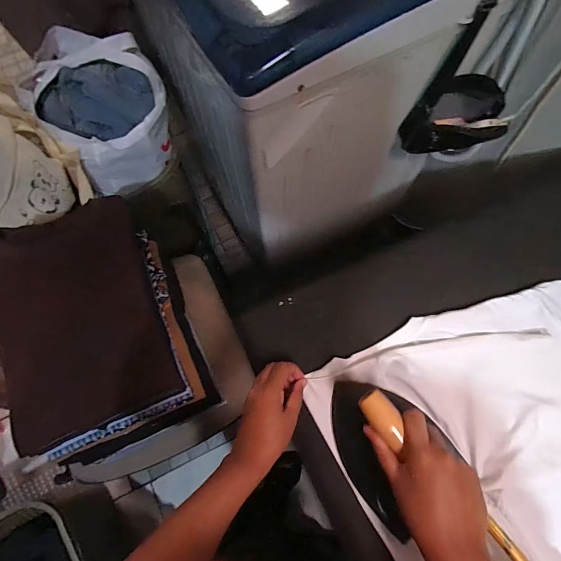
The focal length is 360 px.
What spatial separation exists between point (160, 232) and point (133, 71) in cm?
32.3

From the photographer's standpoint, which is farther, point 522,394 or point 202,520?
point 522,394

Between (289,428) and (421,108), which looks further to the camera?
(421,108)

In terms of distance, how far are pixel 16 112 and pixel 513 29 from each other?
92.7 centimetres

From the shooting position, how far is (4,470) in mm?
1255

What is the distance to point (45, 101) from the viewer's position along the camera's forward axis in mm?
716

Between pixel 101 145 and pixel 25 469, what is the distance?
44.14 inches

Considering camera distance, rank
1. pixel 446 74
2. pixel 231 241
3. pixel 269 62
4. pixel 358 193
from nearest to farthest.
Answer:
pixel 269 62
pixel 446 74
pixel 358 193
pixel 231 241

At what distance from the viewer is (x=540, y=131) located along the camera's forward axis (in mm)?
707

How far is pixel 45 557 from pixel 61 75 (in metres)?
1.426

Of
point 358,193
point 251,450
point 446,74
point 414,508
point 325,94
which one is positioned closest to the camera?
point 414,508

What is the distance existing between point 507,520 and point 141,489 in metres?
1.137

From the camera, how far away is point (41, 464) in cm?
119.5

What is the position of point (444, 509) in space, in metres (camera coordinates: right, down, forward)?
(0.152, 0.213, 0.320)

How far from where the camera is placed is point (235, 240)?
1.404 m

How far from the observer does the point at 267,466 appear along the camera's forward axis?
40.2cm

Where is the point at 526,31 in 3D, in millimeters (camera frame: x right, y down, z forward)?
(409, -413, 602)

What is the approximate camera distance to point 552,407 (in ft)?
1.508

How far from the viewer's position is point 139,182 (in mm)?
791

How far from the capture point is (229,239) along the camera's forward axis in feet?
4.637

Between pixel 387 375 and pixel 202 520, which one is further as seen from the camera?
pixel 387 375

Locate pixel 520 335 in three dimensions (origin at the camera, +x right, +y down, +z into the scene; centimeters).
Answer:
(33.7, 7.8, 49.1)

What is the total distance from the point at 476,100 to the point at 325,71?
0.427 m
